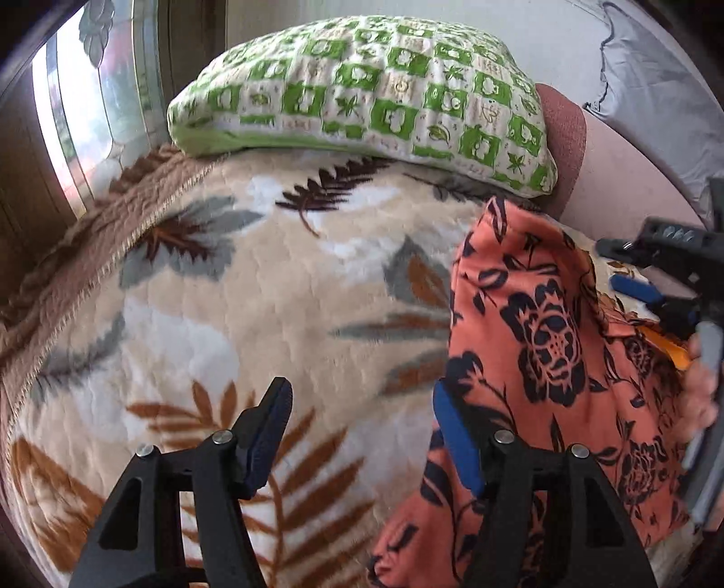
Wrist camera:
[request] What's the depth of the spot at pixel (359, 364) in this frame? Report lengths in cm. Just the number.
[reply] 16.8
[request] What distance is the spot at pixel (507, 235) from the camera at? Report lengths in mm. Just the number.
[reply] 147
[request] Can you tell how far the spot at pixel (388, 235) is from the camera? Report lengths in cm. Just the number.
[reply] 23.3
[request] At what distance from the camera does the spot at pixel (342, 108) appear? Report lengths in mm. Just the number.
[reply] 228
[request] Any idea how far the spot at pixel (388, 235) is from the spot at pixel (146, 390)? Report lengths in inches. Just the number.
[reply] 8.7
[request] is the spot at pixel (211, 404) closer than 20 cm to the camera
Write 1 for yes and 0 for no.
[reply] 1
